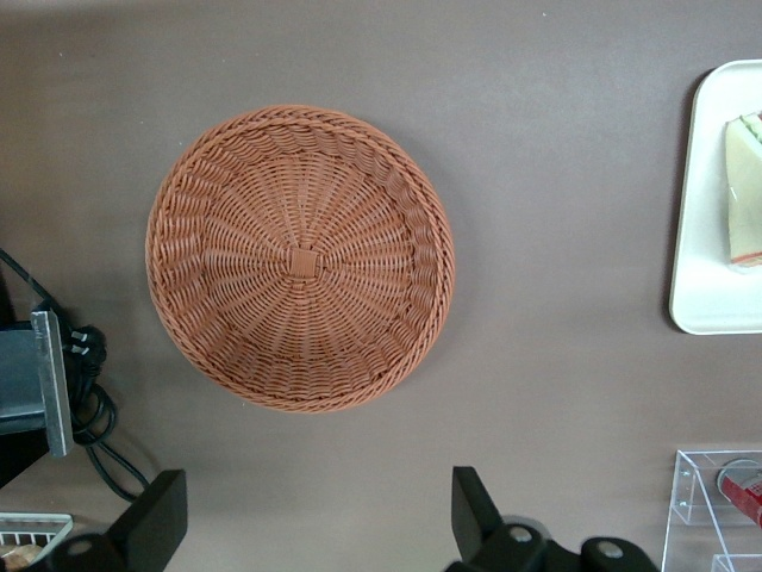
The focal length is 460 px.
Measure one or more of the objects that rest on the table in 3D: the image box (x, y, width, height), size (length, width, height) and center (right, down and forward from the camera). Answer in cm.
- round wicker basket: [146, 106, 308, 306]; [28.1, 27.9, 5.3]; [-7.6, -2.1, 45.9] cm

